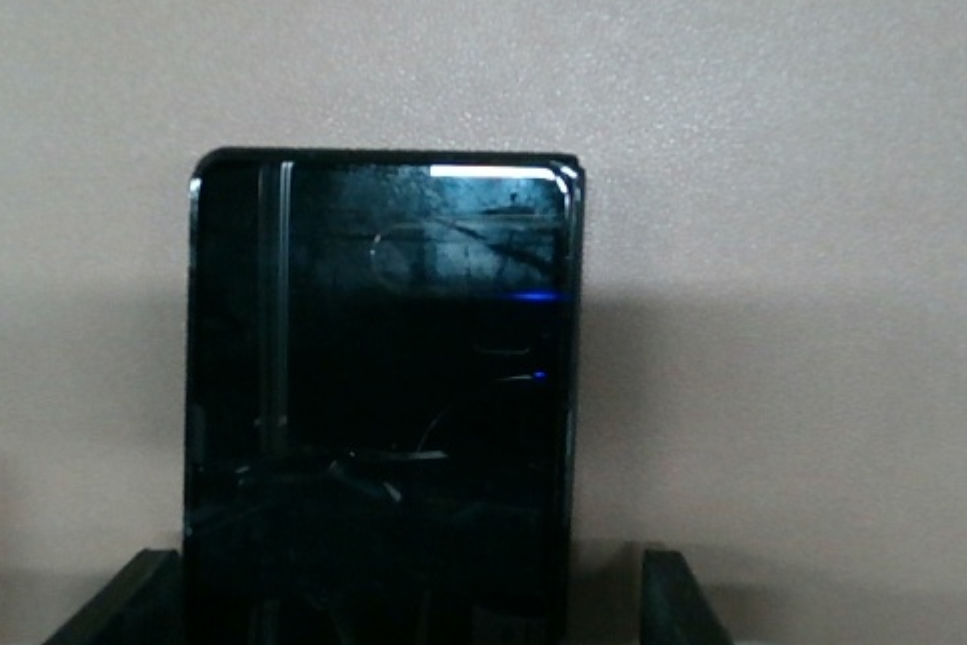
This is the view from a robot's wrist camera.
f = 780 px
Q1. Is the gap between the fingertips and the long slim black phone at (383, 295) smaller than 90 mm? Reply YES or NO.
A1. YES

